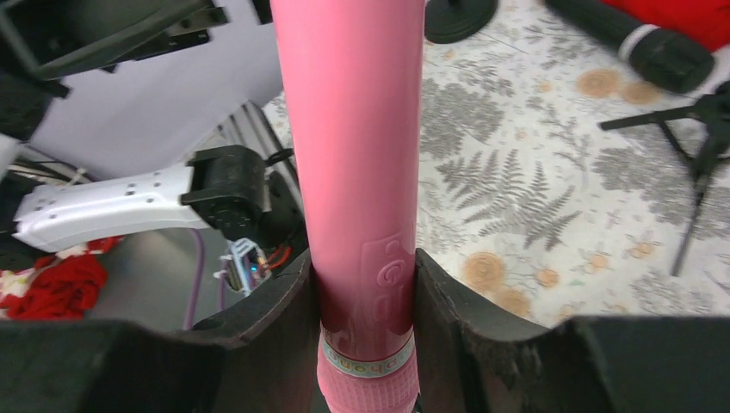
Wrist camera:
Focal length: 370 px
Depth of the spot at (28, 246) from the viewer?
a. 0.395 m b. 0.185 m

a

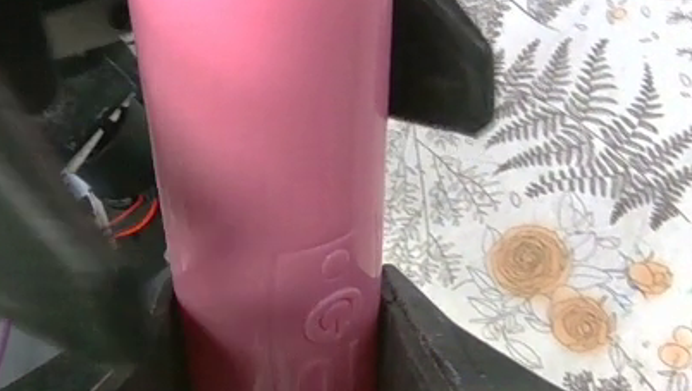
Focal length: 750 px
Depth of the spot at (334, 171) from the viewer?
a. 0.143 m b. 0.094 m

b

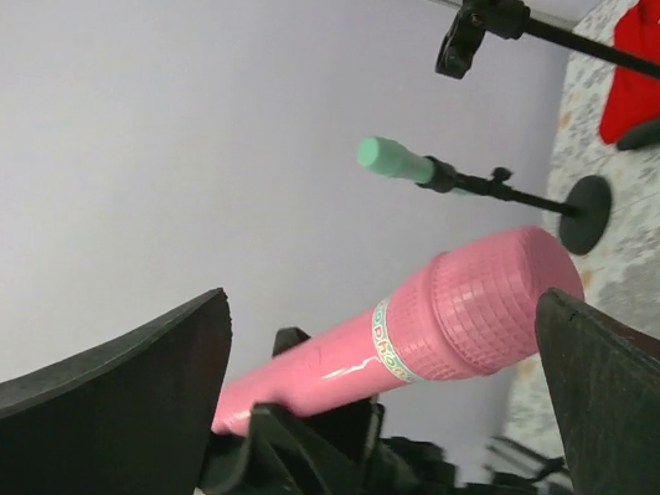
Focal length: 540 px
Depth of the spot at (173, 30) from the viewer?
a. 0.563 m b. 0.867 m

b

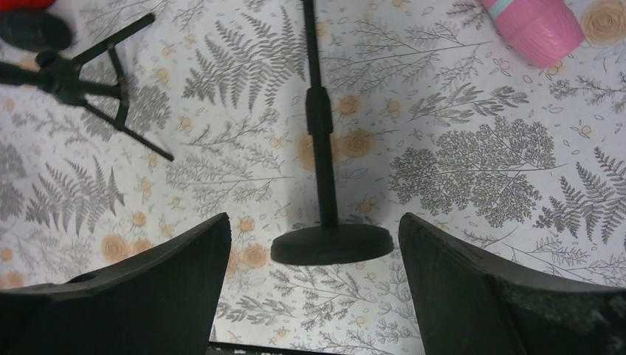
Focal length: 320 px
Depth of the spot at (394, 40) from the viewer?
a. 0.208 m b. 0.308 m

b

